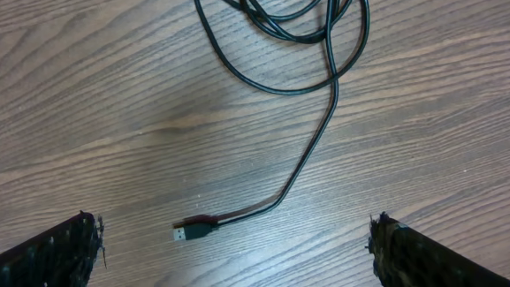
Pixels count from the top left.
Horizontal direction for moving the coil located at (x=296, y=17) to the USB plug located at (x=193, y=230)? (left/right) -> left
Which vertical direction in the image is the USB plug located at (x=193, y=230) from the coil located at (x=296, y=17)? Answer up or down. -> down
